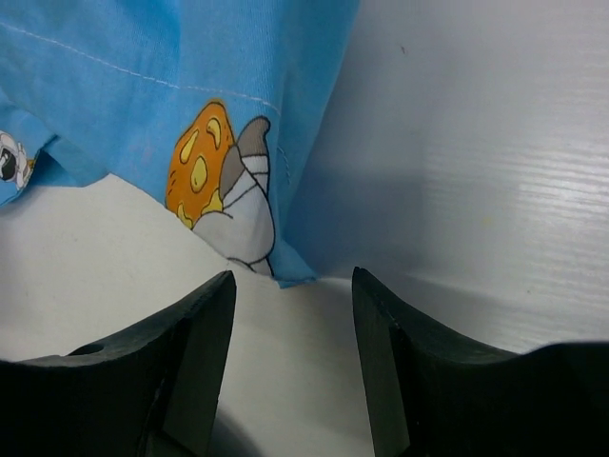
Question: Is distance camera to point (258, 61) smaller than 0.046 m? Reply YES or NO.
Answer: NO

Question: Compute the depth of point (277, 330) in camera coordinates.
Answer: 0.177 m

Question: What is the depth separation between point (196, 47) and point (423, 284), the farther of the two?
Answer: 0.054 m

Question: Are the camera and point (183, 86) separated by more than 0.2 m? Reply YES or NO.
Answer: NO

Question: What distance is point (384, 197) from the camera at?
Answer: 0.154 m

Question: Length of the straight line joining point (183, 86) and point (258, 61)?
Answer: 0.032 m

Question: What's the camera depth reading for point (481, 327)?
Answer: 0.141 m

